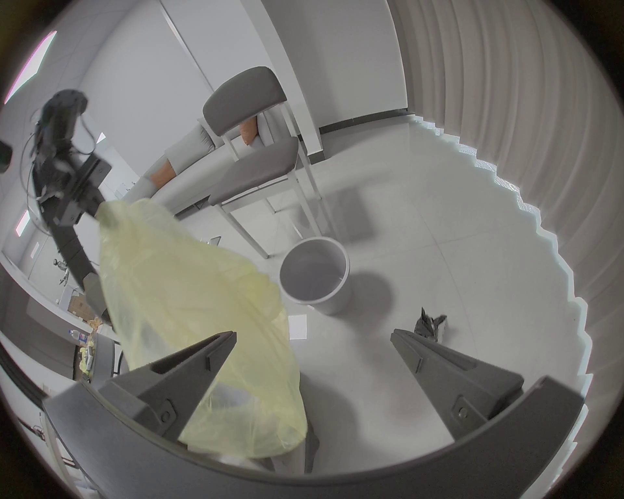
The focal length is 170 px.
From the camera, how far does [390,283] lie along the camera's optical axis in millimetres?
619

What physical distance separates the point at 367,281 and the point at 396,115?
2072 millimetres

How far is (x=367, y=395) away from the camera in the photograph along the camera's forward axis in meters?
0.43

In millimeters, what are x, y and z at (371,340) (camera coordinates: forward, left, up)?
(528, -211, -320)

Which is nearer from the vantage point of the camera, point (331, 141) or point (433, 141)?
point (433, 141)

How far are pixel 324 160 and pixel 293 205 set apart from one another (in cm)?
58.1

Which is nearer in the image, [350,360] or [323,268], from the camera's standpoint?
[350,360]

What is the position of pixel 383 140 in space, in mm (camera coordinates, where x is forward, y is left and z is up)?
(1279, -643, 981)

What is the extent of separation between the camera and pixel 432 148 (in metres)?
1.01

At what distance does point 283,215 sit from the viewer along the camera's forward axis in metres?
1.09

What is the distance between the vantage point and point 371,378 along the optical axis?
0.45 meters

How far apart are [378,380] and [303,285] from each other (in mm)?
441

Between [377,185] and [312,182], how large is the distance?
0.40 meters

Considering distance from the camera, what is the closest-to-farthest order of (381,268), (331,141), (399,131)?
(381,268) < (399,131) < (331,141)

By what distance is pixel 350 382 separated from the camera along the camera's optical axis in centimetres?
47.0

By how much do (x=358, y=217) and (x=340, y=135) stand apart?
129.2 centimetres

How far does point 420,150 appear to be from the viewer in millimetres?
1043

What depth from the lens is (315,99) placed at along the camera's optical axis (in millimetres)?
1439

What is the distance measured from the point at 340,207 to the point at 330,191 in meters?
0.19

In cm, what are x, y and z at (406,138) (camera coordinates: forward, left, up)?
(119.6, -83.8, 97.7)

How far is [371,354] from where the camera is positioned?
19.69 inches

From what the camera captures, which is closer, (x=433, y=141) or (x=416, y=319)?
(x=416, y=319)

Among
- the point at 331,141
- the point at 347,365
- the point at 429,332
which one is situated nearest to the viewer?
the point at 429,332
